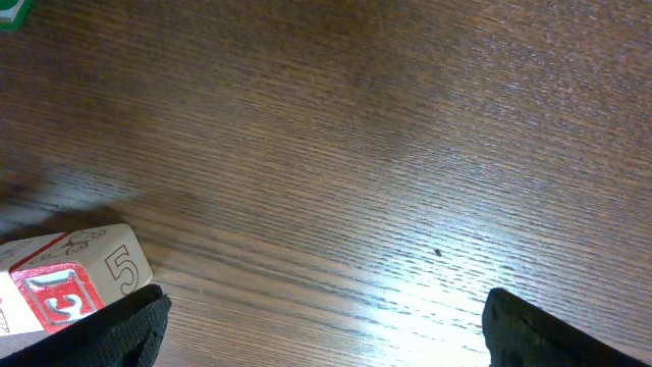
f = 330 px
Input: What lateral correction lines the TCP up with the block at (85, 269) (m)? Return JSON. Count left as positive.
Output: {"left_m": 0.086}
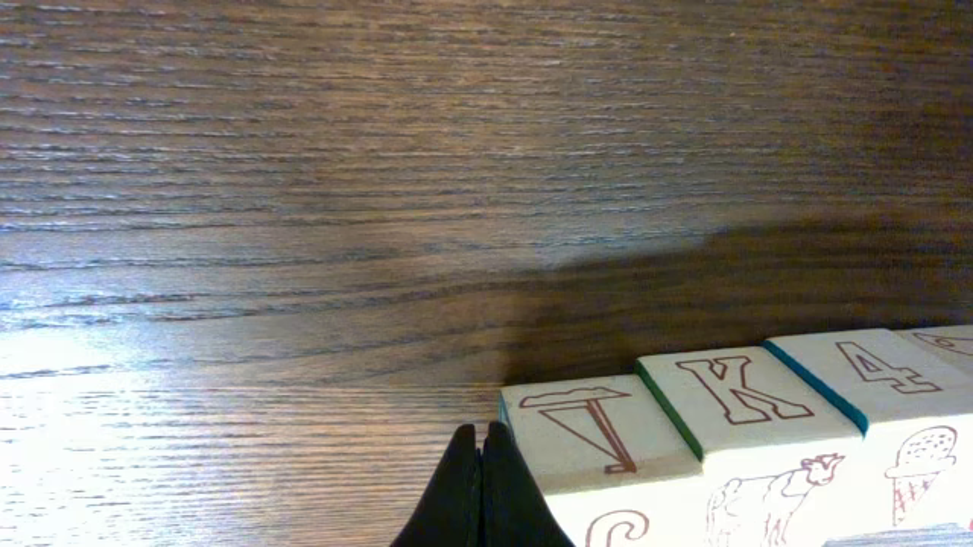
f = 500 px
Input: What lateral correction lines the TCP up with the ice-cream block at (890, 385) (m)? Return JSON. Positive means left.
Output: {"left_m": -0.078}
